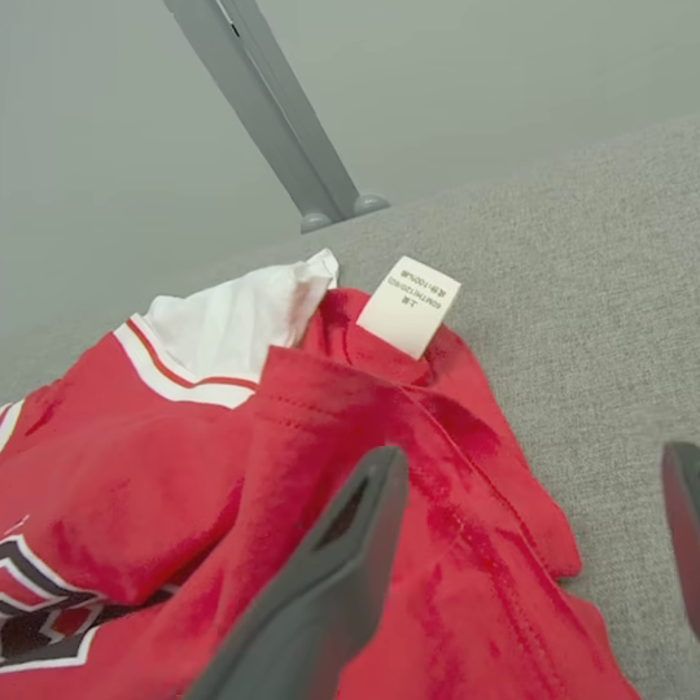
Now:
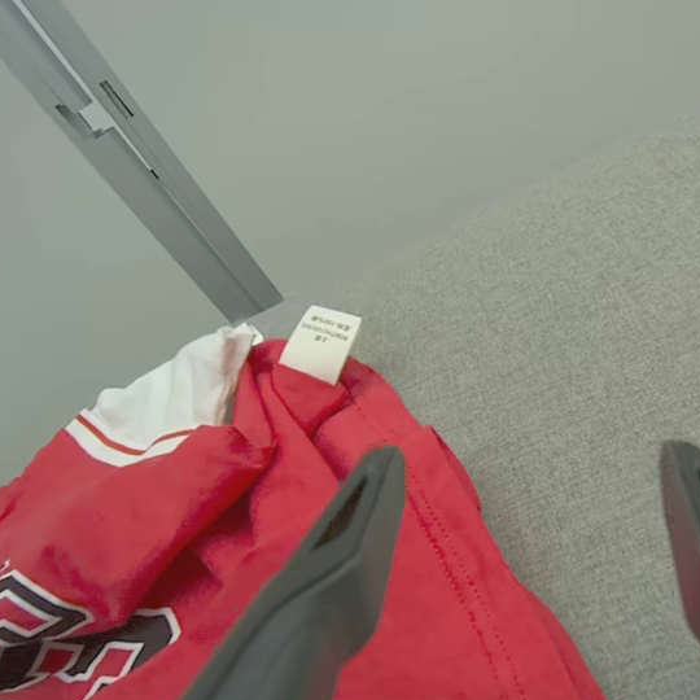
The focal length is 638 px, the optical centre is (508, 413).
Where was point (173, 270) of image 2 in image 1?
[248, 149]
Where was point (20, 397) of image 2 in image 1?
[80, 259]
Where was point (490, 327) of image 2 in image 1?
[611, 315]
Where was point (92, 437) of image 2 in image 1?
[142, 350]
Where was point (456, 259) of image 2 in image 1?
[574, 211]
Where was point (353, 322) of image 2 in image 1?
[449, 286]
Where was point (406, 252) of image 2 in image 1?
[512, 186]
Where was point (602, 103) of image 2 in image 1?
out of view
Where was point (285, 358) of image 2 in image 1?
[365, 318]
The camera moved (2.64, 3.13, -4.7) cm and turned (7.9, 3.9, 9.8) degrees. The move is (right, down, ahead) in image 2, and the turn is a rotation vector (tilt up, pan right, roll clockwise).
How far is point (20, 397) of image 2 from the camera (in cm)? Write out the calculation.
In image 1: (80, 259)
Lens distortion: too large to triangulate
Depth ≈ 75.6 cm
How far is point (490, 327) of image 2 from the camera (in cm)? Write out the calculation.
In image 1: (611, 315)
Lens distortion: small
Corrected for the turn = (611, 315) rotated by (-7.9, -3.9, -9.8) degrees = (556, 392)
Disparity in x = 556 − 490 = 66 px
Pixels from centre = 556 − 508 = 48 px
Depth = (focal length × move right − pixels from centre × move ahead) / disparity = (638 × 2.64 − 48 × (-4.7)) / 66 = (1684.32 − (-225.6)) / 66 = 1909.92 / 66 = 28.9 cm
